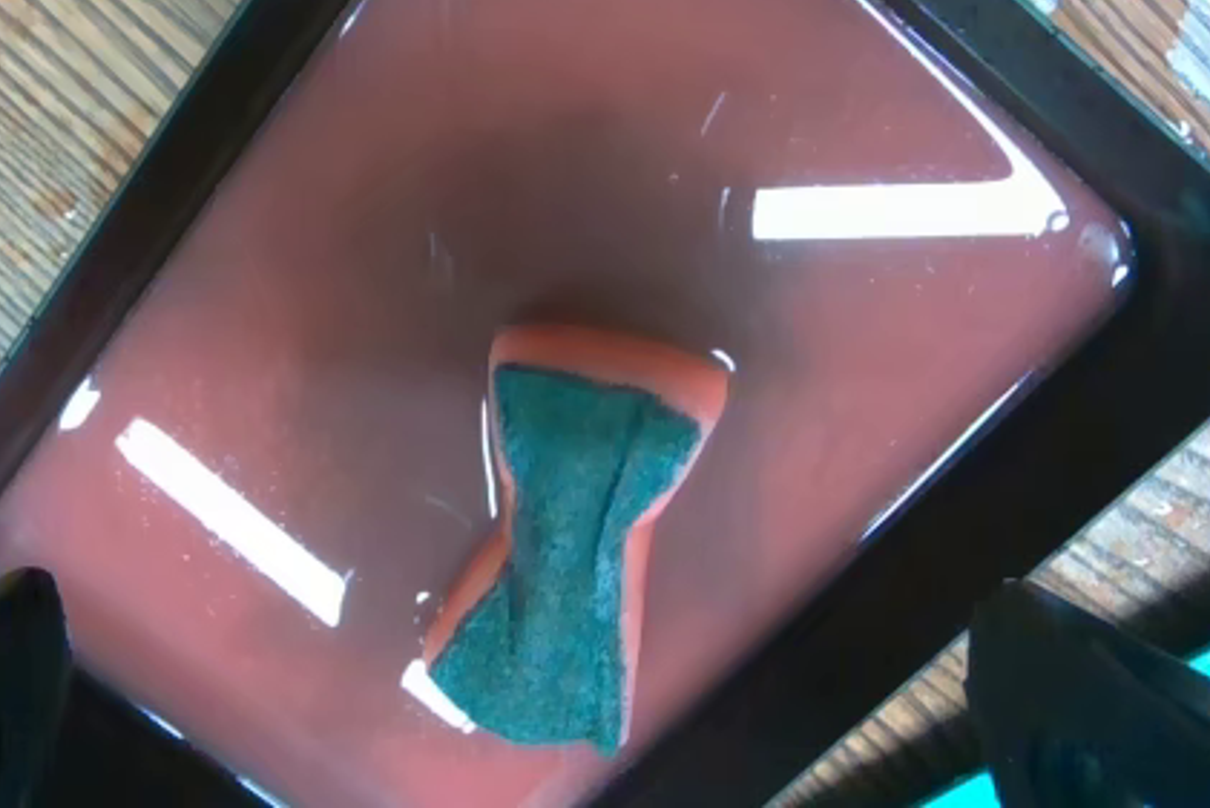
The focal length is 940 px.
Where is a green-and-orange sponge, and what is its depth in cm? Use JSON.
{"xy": [570, 550], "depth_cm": 20.1}
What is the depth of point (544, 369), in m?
0.19
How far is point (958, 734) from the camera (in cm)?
23.8
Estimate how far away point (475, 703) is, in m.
0.21
